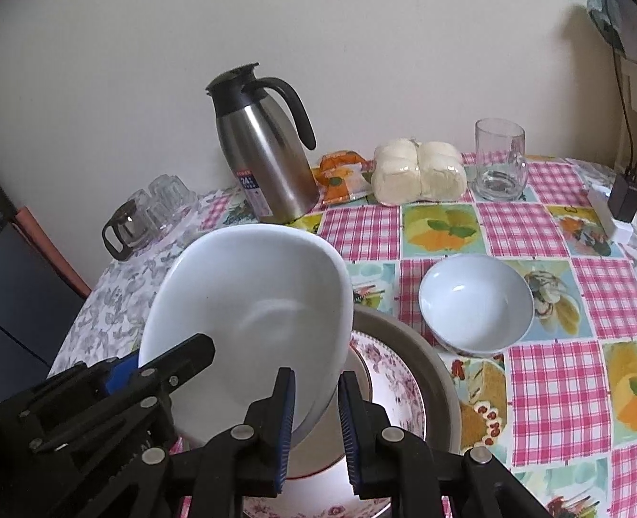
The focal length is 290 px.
[request] Between the spot at pixel (548, 400) and the spot at pixel (465, 264), which is nearer the lens?
[reply] the spot at pixel (548, 400)
[request] Between the spot at pixel (229, 452) and the spot at pixel (442, 124), which is nearer the lens?
[reply] the spot at pixel (229, 452)
[request] Between the spot at pixel (363, 200) and the spot at pixel (214, 100), which is nearer the lens?
[reply] the spot at pixel (214, 100)
[request] Is the spot at pixel (447, 384) at less than 45 centimeters from the camera? Yes or no?
[reply] yes
[request] Distance, the spot at pixel (214, 100) to the spot at pixel (548, 400)?
[reply] around 56.9 centimeters
[request] I'd like to know the distance between the spot at pixel (363, 200) and the spot at pixel (229, 452).
[reply] around 45.9 centimeters
[request] Distance, the spot at pixel (447, 384) to the spot at pixel (442, 124)?
[reply] around 50.8 centimeters
